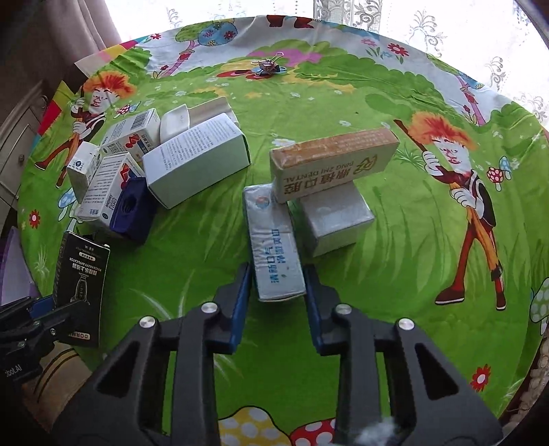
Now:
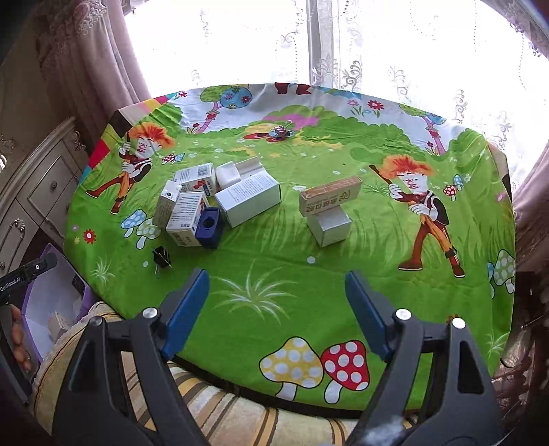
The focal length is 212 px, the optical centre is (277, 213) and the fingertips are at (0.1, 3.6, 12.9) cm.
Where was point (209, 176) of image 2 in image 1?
[144, 128]
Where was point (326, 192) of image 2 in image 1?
[329, 155]
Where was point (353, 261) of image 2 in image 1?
[365, 287]
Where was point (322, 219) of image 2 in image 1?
[315, 210]
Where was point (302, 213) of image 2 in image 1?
[276, 194]
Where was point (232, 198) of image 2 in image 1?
[162, 162]
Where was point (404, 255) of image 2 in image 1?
[446, 277]
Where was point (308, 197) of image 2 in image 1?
[288, 165]
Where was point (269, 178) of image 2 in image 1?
[228, 126]
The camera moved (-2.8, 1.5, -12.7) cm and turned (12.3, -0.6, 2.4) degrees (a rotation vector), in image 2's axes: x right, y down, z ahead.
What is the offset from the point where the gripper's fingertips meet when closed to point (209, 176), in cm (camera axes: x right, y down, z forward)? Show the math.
In image 1: (144, 128)
Lens distortion: too large to triangulate
Estimated depth ≈ 30.5 cm
Right of the camera ≈ -10.3 cm
Down from the camera ≈ -5.5 cm
From the fingertips = (right, down, depth) - fingertips = (-10.3, -5.5, 30.5) - (0.1, 3.6, 12.9) = (-10.4, -9.1, 17.6) cm
If I closed now, would that point be between the fingertips? no
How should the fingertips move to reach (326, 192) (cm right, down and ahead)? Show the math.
In image 1: (329, 155)
Lens distortion: small
With the camera's turn undone = (329, 155) rotated by (-12.3, 0.6, -2.4) degrees = (328, 200)
Shift in y = 200 - 192 = 8 px, too small to triangulate
Estimated depth ≈ 23.0 cm
Right of the camera = (x - centre x) * depth / focal length = (326 - 277) * 23.0 / 212 = 5.3 cm
Down from the camera = (y - centre y) * depth / focal length = (192 - 213) * 23.0 / 212 = -2.3 cm
From the fingertips = (right, down, depth) - fingertips = (5.3, -2.3, 23.0) - (0.1, 3.6, 12.9) = (5.2, -5.9, 10.1) cm
If I closed now, would that point be between the fingertips? no
